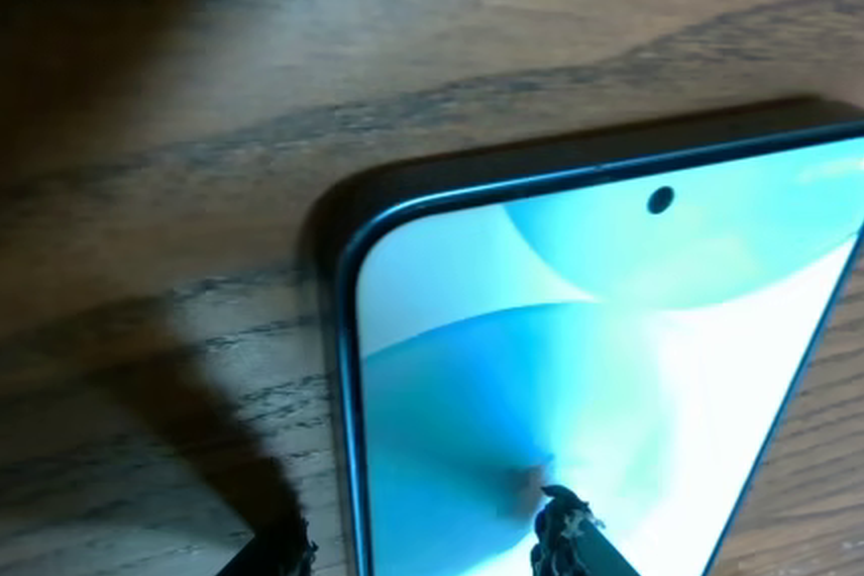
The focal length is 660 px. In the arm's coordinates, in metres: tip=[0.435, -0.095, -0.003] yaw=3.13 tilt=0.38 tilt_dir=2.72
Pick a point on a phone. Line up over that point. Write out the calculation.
Phone: at (582, 281)
Spot straight below the gripper: (394, 545)
Error right in the image ≈ 0.023 m
Error up in the image ≈ 0.041 m
Image right, in the arm's axes = (cos(yaw), sin(yaw)) = (cos(3.13), sin(3.13)) = (-1.000, 0.012)
Image up, in the arm's axes = (-sin(yaw), cos(yaw)) = (-0.012, -1.000)
Move = error right × image right + error up × image up = 0.023 × (-1.000, 0.012) + 0.041 × (-0.012, -1.000) = (-0.023, -0.041) m
Goal = tip + move = (0.435, -0.095) + (-0.023, -0.041) = (0.412, -0.136) m
Distance to move = √((-0.023)² + (-0.041)²) = 0.047 m
Lined up before moving (within 0.02 m)? 0.047 ≥ 0.02, so no
